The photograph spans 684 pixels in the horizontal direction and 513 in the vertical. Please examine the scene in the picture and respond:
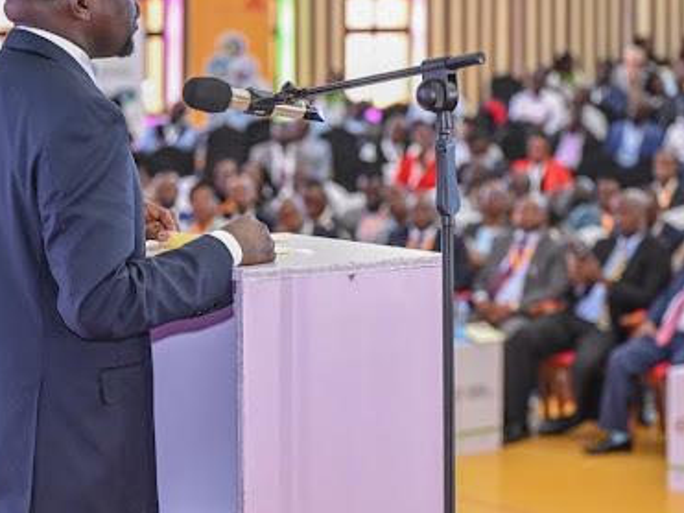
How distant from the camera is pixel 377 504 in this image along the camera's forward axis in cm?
319

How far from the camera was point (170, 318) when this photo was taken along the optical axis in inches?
115

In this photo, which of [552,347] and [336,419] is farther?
[552,347]

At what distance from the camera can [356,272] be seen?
3.12 meters

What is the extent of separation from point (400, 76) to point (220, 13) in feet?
46.1

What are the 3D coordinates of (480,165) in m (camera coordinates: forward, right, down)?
(13.30, 0.91, -0.60)

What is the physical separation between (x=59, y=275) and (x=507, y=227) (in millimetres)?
8648

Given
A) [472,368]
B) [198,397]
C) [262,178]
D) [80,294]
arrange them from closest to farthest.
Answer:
1. [80,294]
2. [198,397]
3. [472,368]
4. [262,178]

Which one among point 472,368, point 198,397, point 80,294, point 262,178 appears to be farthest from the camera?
point 262,178

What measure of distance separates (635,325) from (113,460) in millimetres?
7233

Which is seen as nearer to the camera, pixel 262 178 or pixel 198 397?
pixel 198 397

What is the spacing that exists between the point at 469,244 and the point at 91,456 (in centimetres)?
861

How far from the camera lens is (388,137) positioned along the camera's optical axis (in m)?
16.4

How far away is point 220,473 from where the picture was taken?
361cm

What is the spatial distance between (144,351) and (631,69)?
54.2 feet

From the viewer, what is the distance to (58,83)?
2.93 m

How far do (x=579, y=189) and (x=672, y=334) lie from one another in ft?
10.9

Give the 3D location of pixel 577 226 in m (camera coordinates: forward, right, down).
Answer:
(12.57, 1.47, -0.19)

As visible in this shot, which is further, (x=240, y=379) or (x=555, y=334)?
(x=555, y=334)

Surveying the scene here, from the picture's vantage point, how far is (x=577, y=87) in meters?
17.3

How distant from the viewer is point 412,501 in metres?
3.23

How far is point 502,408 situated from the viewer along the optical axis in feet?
32.8

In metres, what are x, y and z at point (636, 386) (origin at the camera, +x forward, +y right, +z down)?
(9.80, 1.43, 0.63)
